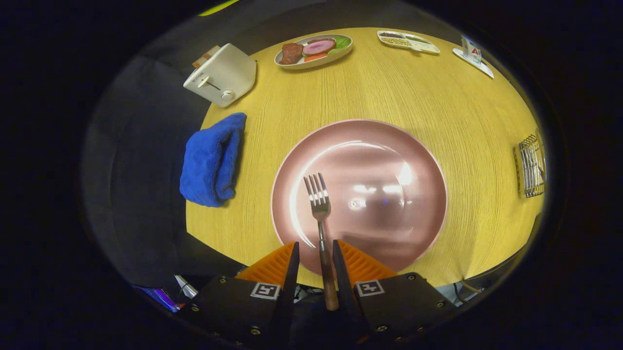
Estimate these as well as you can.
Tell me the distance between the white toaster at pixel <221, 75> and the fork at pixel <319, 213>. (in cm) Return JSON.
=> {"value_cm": 36.9}
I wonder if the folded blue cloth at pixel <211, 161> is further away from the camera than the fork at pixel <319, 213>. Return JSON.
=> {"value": true}
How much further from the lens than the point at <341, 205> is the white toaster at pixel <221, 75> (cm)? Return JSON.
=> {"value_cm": 3.9}
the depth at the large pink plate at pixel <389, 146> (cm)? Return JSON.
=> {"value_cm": 16.5}
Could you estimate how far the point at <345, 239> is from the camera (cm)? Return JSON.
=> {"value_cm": 16.9}
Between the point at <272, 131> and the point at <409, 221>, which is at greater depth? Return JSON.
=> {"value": "point at <272, 131>"}
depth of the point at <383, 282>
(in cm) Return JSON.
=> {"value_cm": 6.4}
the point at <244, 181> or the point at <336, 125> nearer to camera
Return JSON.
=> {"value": "point at <336, 125>"}
